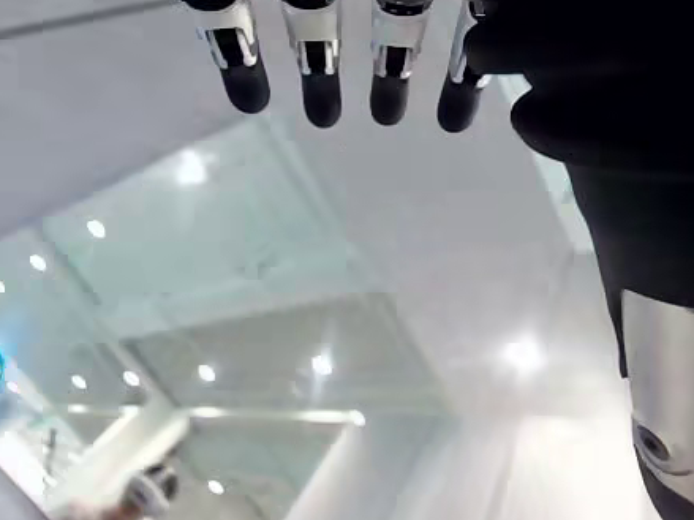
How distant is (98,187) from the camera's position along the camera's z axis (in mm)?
666

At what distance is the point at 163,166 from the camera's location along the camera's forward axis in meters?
0.768

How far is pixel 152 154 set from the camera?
2.477 ft

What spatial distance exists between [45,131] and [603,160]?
0.719 metres

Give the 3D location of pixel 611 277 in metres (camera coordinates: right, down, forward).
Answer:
(0.038, 0.002, 0.068)

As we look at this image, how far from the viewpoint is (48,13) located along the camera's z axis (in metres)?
0.655

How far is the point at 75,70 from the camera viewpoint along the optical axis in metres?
0.672

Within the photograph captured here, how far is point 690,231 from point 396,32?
0.126 metres

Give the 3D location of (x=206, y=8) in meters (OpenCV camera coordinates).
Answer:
(-0.036, -0.064, 0.117)

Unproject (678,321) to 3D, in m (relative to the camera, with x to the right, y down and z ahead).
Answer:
(0.046, 0.008, 0.065)

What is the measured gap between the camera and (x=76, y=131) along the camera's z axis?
0.654 meters

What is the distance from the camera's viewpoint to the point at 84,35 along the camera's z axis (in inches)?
27.45

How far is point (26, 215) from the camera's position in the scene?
0.571 metres

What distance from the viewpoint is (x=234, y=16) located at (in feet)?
0.400
